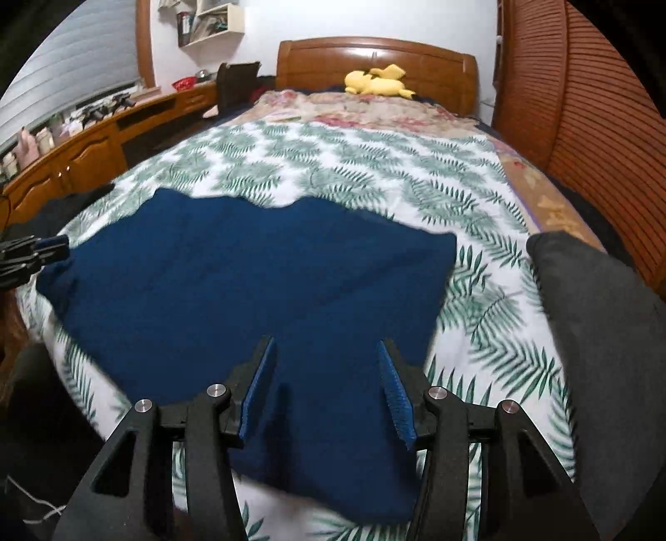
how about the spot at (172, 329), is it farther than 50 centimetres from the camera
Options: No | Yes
No
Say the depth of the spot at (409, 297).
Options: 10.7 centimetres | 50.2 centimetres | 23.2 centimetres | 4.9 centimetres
23.2 centimetres
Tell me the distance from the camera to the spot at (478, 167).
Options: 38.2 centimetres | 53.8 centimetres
53.8 centimetres
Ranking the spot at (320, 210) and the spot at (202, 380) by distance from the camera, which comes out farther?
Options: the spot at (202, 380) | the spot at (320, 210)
the spot at (320, 210)
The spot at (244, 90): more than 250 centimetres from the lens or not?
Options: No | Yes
No
